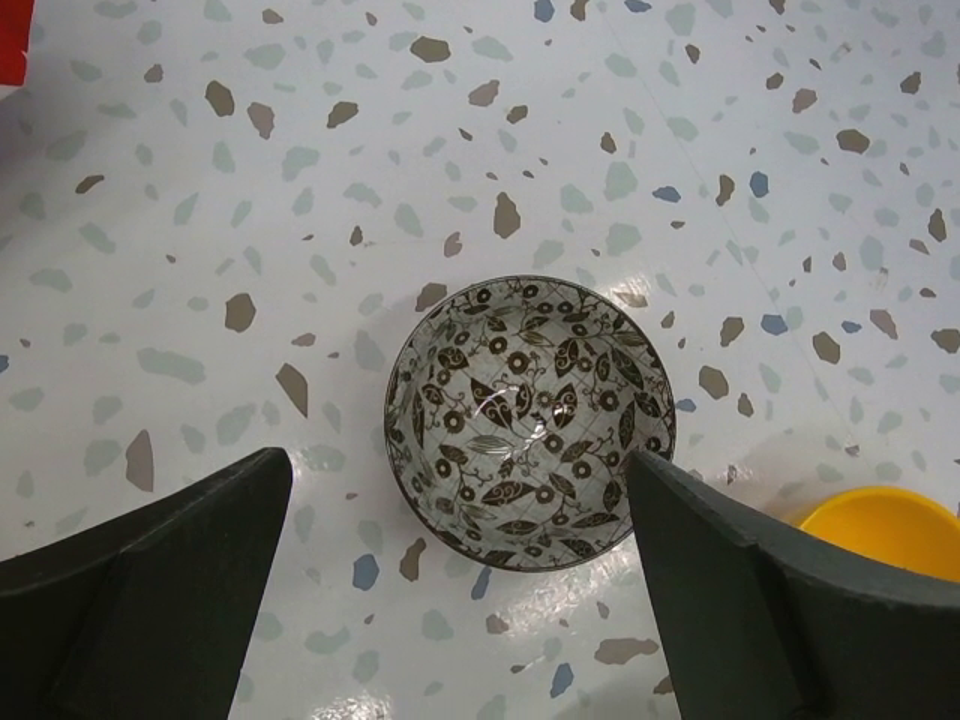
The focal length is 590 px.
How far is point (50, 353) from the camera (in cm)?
26.3
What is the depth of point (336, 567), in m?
0.27
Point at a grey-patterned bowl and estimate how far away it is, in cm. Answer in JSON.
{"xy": [528, 386], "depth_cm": 28.1}
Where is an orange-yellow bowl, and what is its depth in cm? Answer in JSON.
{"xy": [894, 525], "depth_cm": 26.2}
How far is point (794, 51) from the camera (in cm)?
34.9
